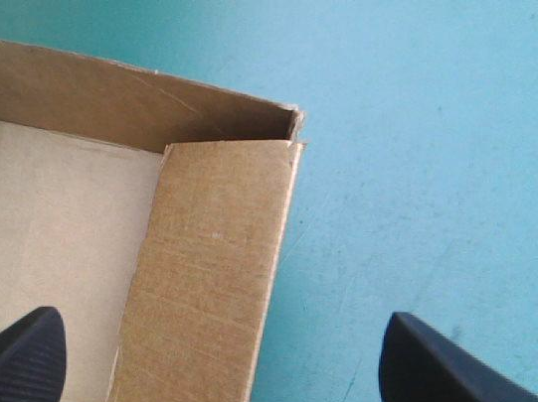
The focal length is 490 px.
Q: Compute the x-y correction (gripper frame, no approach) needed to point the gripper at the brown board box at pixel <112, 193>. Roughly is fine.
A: You'd move 7 centimetres left and 3 centimetres down.
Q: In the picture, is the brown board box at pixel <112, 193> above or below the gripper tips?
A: The brown board box at pixel <112, 193> appears above the gripper tips in the picture.
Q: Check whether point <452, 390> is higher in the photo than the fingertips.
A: No.
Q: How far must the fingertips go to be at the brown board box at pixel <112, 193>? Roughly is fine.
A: Looks like 23 centimetres.
